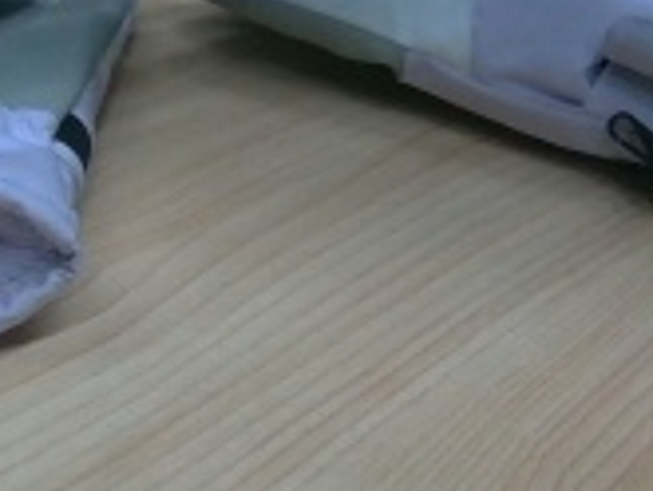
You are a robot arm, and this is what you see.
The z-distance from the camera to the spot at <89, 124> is 23 cm.
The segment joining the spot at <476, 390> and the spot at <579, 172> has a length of 12 cm.
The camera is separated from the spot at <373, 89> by 32 cm.
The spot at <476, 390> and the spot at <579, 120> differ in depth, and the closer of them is the spot at <476, 390>.
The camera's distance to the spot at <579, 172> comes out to 28 cm.
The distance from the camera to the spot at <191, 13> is 37 cm.
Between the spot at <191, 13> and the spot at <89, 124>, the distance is 15 cm.
